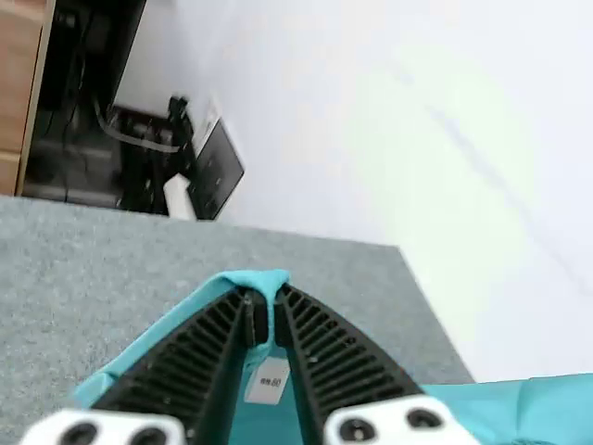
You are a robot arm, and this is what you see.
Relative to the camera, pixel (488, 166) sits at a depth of 22.3 inches.
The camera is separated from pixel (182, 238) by 24.9 inches.
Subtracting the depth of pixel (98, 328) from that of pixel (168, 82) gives 45.7 inches.
